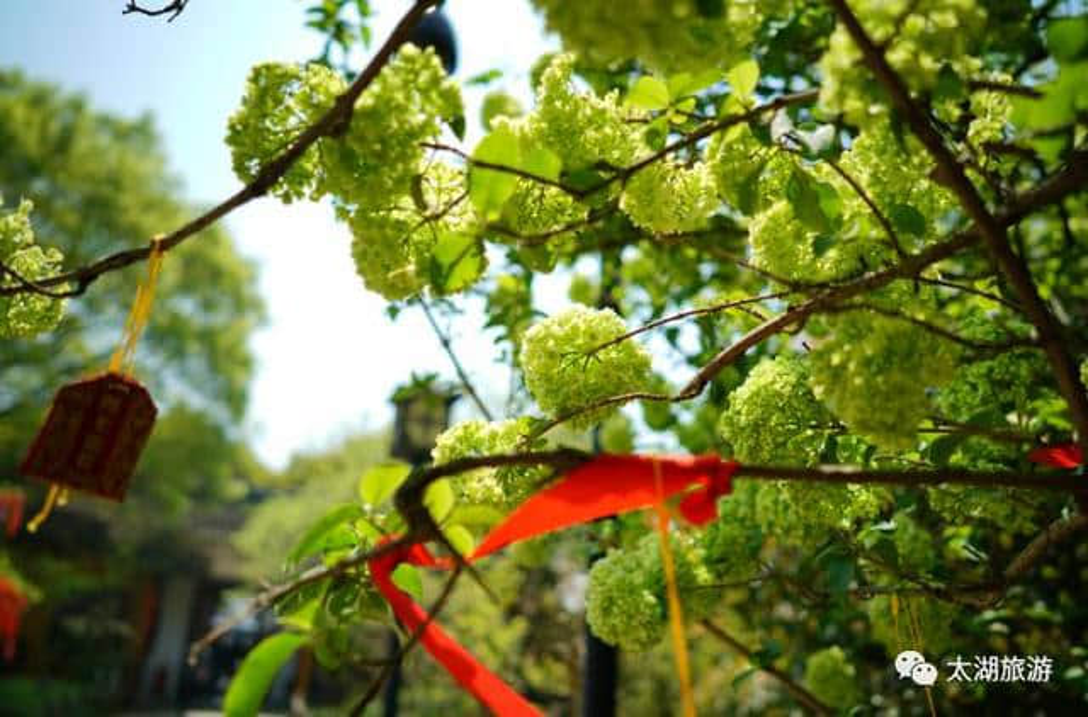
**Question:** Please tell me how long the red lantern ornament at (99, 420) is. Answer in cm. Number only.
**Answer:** 21.2

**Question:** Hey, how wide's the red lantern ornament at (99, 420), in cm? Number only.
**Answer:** 6.8

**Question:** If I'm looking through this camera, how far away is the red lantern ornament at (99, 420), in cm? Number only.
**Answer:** 68.5

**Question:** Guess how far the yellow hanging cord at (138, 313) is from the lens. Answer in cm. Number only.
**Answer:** 68.4

